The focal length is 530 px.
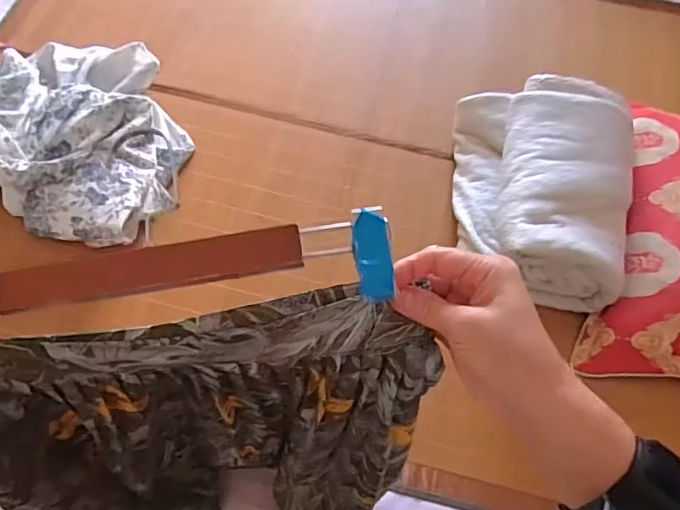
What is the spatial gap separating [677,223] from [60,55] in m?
1.35

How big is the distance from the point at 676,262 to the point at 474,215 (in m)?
0.37

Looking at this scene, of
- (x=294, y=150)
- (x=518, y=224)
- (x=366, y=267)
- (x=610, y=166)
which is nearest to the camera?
(x=366, y=267)

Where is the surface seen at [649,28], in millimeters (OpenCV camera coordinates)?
(848, -625, 1515)

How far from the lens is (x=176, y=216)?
1027 mm

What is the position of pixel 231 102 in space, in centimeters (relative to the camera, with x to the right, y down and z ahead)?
(-26.0, -36.4, 125.6)

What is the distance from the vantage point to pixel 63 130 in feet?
3.29

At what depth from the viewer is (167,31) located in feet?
4.35

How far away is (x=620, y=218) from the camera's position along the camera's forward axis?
1.05 m

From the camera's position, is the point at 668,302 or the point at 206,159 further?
the point at 206,159

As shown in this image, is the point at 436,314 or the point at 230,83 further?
the point at 230,83

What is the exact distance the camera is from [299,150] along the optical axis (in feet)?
3.98

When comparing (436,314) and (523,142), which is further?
(523,142)

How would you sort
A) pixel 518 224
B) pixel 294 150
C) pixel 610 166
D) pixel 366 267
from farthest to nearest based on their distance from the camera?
1. pixel 294 150
2. pixel 610 166
3. pixel 518 224
4. pixel 366 267

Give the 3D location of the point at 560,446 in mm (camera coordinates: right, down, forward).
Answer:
(123, 108, 306)

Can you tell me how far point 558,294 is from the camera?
108.5 centimetres

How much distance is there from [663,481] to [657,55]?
1.52m

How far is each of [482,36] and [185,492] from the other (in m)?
1.33

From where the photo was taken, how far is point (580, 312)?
1089 mm

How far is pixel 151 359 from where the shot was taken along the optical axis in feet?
1.17

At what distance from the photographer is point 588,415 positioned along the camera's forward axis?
30.4 centimetres

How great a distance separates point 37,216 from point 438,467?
88.6cm

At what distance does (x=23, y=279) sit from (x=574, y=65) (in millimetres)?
1495
